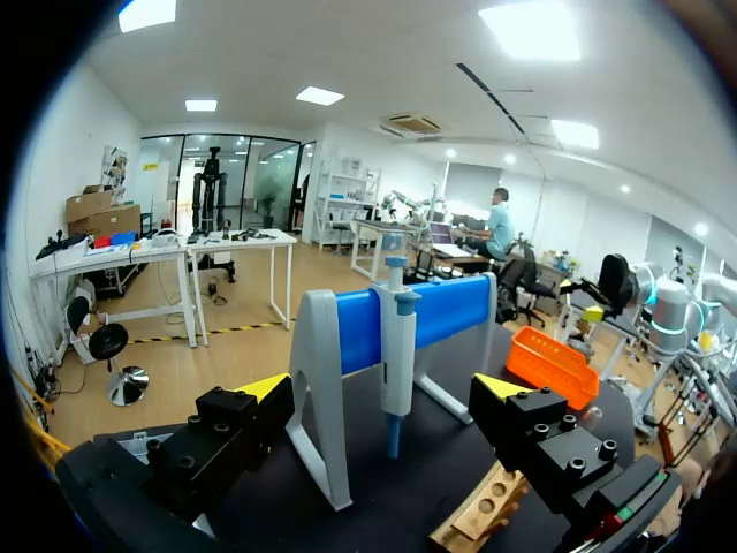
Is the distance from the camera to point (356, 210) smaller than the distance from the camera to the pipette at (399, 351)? no
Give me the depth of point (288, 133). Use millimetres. 4506 millimetres
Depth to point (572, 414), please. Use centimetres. 40.6 centimetres
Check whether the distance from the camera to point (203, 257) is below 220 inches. yes
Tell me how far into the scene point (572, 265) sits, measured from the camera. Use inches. 121.1 inches
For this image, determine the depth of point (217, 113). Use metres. 2.982 metres
